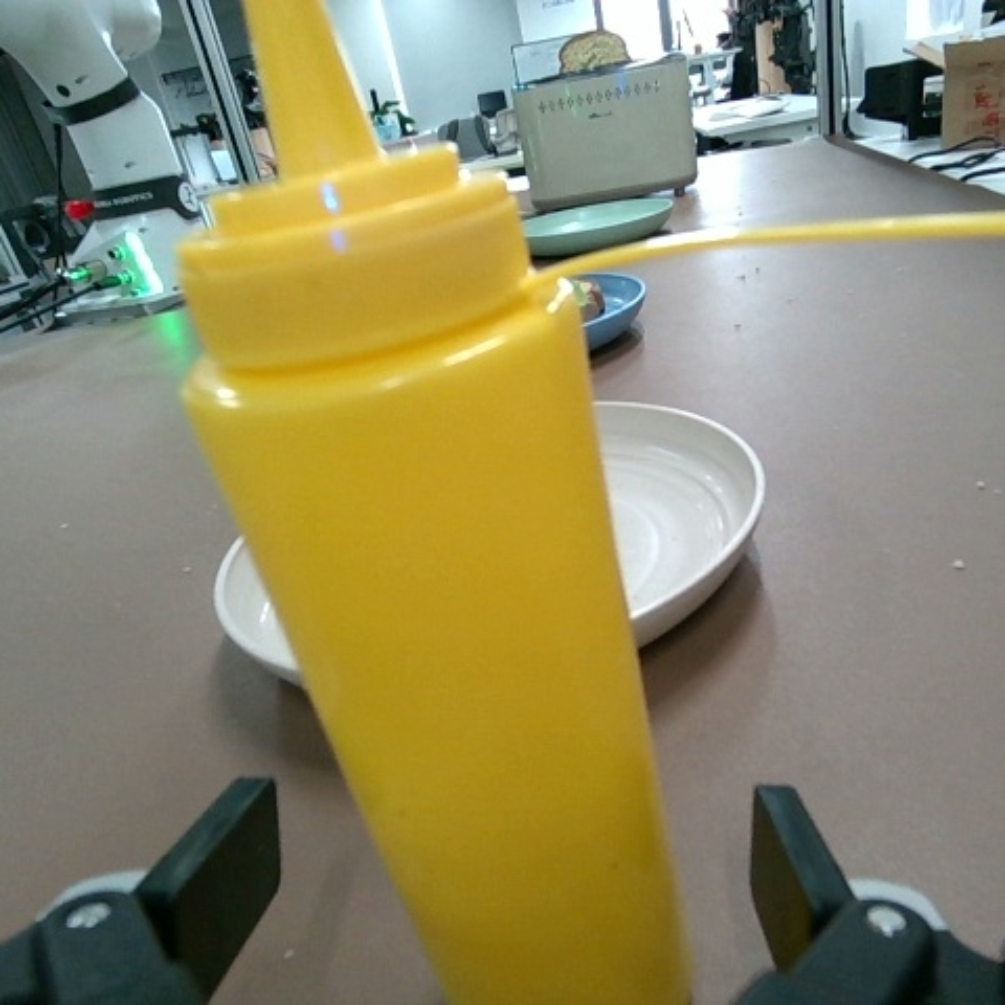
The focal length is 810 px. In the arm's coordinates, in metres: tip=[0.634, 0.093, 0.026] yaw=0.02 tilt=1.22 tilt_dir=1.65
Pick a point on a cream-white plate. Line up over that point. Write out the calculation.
Cream-white plate: at (685, 480)
Where the gripper would land: (552, 899)
Offset right in the picture ≈ 0.053 m
Offset up in the picture ≈ 0.171 m
Picture right, in the arm's axes = (cos(yaw), sin(yaw)) = (cos(0.02), sin(0.02)) = (1.000, 0.020)
Picture up, in the arm's axes = (-sin(yaw), cos(yaw)) = (-0.020, 1.000)
Move = offset right × picture right + offset up × picture up = 0.053 × (1.000, 0.020) + 0.171 × (-0.020, 1.000) = (0.050, 0.172) m
New position = tip + move = (0.634, 0.093) + (0.050, 0.172) = (0.684, 0.265) m
Length of the move = √(0.050² + 0.172²) = 0.179 m
Lined up to begin with (within 0.02 m)? 0.179 ≥ 0.02, so no
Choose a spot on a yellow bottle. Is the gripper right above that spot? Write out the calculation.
Yellow bottle: at (388, 392)
Where the gripper would land: (552, 899)
Offset right in the picture ≈ 0.010 m (measured in the arm's xy plane; from this camera angle, the point appears left of the landing spot)
Offset up in the picture ≈ -0.046 m (measured in the arm's xy plane; from this camera angle, the point appears above the landing spot)
Picture right, in the arm's axes = (cos(yaw), sin(yaw)) = (cos(0.02), sin(0.02)) = (1.000, 0.020)
Picture up, in the arm's axes = (-sin(yaw), cos(yaw)) = (-0.020, 1.000)
Move = offset right × picture right + offset up × picture up = 0.010 × (1.000, 0.020) + (-0.046) × (-0.020, 1.000) = (0.011, -0.046) m
New position = tip + move = (0.634, 0.093) + (0.011, -0.046) = (0.645, 0.047) m
Length of the move = √(0.011² + (-0.046)²) = 0.047 m
Lined up (within 0.02 m)? 0.047 ≥ 0.02, so no
